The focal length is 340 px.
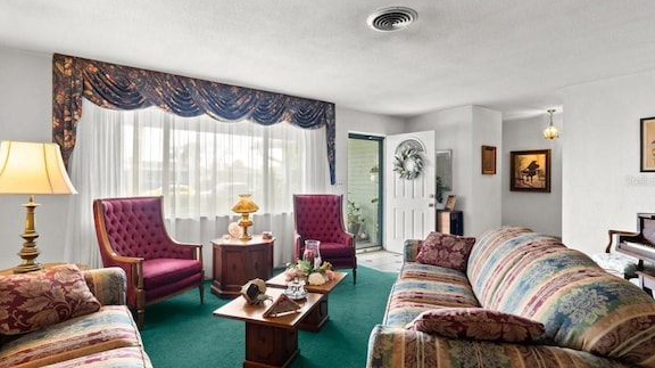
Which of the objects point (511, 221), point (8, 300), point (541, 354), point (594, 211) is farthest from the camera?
point (511, 221)

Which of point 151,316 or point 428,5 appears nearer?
point 428,5

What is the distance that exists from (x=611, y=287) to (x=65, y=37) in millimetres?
3749

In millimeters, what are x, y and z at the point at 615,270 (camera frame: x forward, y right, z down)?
(3203, 2636, 790)

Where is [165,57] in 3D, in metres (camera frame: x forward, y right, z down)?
(3.13, -1.51, -1.18)

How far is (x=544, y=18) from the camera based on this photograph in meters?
2.41

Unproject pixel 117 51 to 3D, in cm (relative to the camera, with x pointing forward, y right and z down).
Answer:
(297, -187, -117)

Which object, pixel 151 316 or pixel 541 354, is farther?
pixel 151 316

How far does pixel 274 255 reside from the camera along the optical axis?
181 inches

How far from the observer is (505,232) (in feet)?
8.44

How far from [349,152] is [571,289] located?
503 centimetres

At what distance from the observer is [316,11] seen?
2.26 m

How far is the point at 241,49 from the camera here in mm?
2930

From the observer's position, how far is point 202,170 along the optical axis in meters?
3.98

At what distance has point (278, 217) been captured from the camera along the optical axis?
15.2 feet

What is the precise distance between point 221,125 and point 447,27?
108 inches

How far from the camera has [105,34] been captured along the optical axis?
2.60 m

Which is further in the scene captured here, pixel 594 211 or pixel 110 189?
pixel 594 211

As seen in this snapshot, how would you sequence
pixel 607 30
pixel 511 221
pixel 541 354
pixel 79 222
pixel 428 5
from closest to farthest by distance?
pixel 541 354 < pixel 428 5 < pixel 607 30 < pixel 79 222 < pixel 511 221

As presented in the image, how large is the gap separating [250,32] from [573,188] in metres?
4.07

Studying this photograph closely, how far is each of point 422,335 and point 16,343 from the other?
1.86 meters

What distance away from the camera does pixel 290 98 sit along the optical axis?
4.62m

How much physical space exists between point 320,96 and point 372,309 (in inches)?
111
